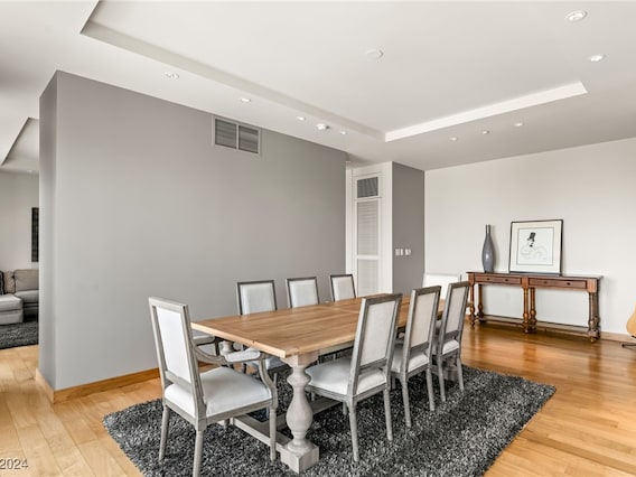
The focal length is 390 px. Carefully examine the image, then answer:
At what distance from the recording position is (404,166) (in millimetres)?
6569

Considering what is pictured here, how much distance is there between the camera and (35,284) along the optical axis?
6.92 metres

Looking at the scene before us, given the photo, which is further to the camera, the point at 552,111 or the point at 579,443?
the point at 552,111

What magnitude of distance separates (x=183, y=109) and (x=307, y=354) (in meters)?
2.88

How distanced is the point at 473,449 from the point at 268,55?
3.09m

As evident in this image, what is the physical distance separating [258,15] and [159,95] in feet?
5.21

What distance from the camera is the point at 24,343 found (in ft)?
16.4

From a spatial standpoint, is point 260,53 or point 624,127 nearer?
point 260,53

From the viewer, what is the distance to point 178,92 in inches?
139

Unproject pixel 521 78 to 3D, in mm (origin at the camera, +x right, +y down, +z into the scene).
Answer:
(1785, -1400, 3377)

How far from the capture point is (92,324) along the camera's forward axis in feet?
10.9

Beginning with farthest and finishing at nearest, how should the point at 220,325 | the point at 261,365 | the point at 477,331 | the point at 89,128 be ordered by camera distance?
the point at 477,331
the point at 89,128
the point at 220,325
the point at 261,365

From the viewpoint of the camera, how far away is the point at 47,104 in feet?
11.2

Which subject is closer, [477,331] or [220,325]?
[220,325]

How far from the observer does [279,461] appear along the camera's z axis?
222 centimetres

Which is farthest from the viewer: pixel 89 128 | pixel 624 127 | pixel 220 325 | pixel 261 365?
pixel 624 127

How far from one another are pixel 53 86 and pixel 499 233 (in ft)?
19.7

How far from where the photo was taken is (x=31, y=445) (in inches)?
96.7

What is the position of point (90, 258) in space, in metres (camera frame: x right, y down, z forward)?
(-1.93, 0.17, 3.31)

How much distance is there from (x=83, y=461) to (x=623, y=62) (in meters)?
4.54

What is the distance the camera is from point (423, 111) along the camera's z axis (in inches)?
167

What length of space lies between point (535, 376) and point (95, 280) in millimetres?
4111

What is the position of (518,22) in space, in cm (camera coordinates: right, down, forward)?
(133, -142, 254)
